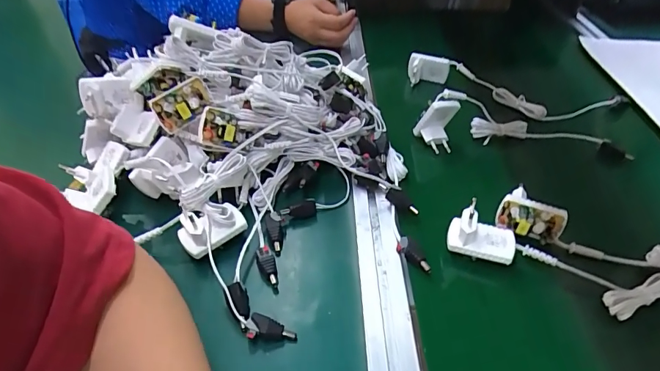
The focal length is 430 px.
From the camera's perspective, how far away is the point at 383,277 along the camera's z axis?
404 mm

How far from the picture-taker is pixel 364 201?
1.576 feet

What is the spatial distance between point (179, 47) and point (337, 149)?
197 millimetres

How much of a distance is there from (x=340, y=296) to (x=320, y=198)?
4.58 inches

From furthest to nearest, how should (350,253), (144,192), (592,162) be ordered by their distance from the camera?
(592,162) > (144,192) > (350,253)

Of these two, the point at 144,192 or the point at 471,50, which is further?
the point at 471,50

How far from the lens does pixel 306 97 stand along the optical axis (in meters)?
0.48

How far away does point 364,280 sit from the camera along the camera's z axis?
1.254 ft

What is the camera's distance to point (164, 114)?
44.2cm

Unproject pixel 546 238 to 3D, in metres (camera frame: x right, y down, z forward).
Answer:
(0.216, 0.053, 0.427)

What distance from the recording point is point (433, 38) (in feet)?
3.09

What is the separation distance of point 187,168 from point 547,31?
2.628ft

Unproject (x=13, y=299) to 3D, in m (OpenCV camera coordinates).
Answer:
(-0.169, 0.061, 0.229)

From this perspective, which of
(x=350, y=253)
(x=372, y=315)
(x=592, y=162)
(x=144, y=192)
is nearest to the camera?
(x=372, y=315)

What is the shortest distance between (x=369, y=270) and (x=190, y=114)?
0.24 metres

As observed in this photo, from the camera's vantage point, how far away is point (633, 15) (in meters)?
0.87

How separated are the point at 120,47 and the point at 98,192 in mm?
800

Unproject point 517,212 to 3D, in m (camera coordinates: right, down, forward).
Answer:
(0.186, 0.027, 0.426)

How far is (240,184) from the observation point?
1.513 feet

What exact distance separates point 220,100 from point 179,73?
4.9 centimetres

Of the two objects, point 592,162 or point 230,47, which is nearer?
point 230,47

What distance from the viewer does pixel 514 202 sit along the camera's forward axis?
1.389 ft

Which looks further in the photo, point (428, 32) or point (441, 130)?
point (428, 32)
